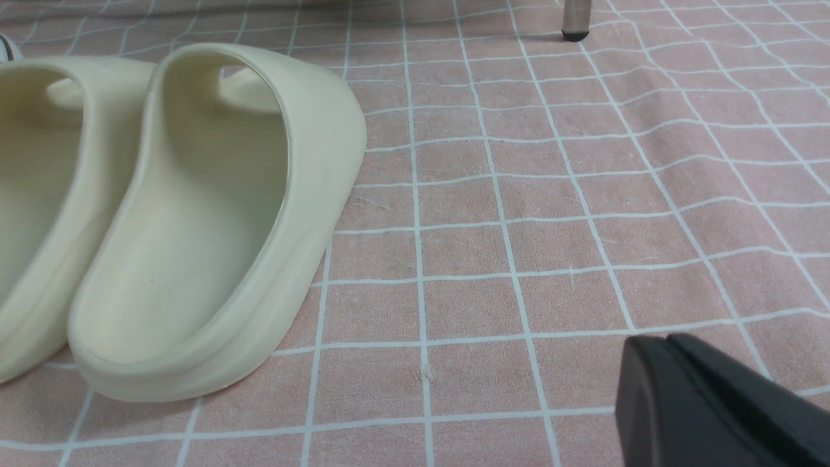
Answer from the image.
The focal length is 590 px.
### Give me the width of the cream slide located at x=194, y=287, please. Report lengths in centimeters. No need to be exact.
10

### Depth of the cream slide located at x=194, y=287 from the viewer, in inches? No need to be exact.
11

